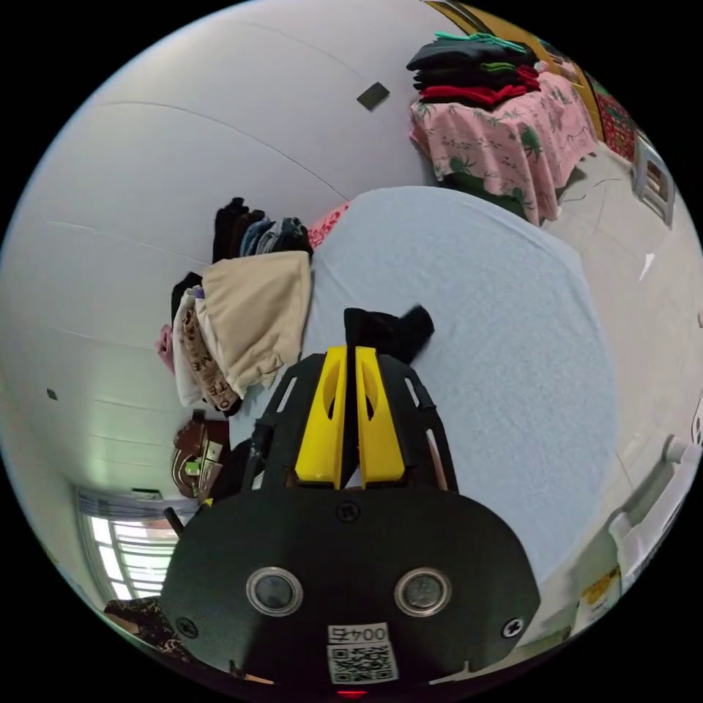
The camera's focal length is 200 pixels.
the spot at (332, 217) or the spot at (485, 470) in front = spot at (485, 470)
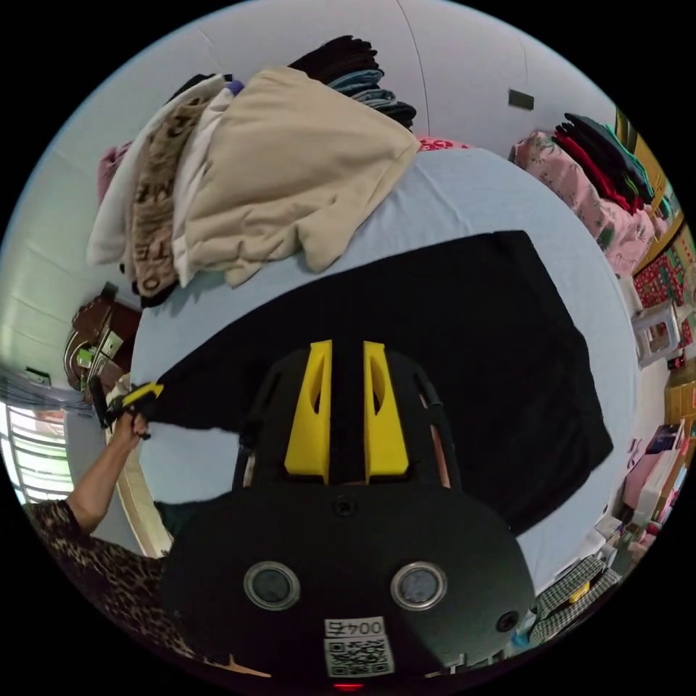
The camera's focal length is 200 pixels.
the spot at (260, 309) or the spot at (468, 282) in front = spot at (468, 282)
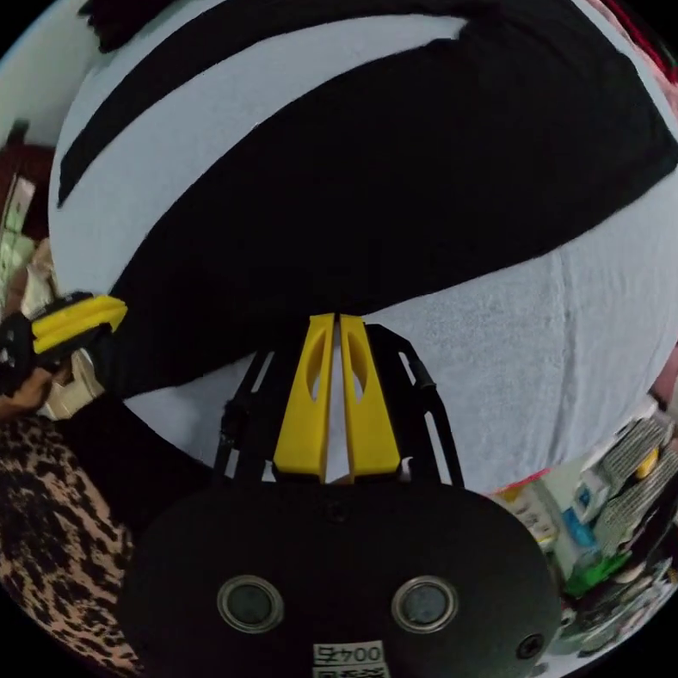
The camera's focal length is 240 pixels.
the spot at (131, 354) or the spot at (292, 158) in front = spot at (292, 158)
